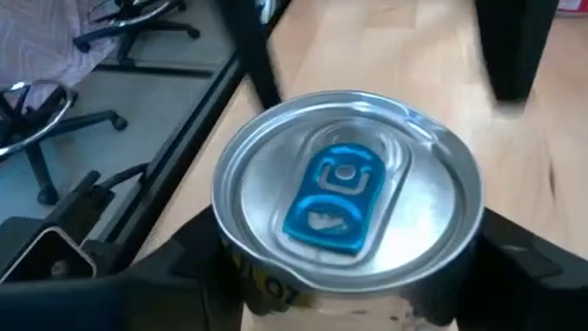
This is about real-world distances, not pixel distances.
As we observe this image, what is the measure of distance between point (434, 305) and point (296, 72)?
299 millimetres

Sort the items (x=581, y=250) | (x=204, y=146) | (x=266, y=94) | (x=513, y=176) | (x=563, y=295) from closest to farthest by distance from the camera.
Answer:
(x=563, y=295) < (x=266, y=94) < (x=581, y=250) < (x=513, y=176) < (x=204, y=146)

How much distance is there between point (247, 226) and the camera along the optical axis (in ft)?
0.235

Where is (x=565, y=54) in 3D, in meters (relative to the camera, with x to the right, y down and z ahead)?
(0.231, -0.094, 0.317)

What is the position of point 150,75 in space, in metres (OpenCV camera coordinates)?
(-0.674, -0.422, 1.824)

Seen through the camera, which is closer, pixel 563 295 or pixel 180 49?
pixel 563 295

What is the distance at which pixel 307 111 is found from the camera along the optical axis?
9.1 centimetres

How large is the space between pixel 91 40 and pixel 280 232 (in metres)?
2.374

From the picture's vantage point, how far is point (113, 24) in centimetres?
211.0

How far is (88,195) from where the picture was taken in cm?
22.2

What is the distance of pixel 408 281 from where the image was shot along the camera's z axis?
0.207ft

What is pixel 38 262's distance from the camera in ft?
0.591

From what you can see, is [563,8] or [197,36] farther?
[197,36]

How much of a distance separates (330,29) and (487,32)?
0.293 metres

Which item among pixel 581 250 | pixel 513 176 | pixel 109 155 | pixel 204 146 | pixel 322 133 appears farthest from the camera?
pixel 109 155

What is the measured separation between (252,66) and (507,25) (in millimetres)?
77

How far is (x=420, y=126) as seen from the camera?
84 millimetres

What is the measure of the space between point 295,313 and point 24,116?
1767 mm

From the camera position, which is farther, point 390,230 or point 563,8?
point 563,8

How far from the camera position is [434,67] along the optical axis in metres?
0.328

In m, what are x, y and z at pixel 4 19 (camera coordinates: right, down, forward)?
(-1.227, -0.616, 1.631)

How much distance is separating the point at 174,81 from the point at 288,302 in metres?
1.822

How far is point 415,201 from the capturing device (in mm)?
72
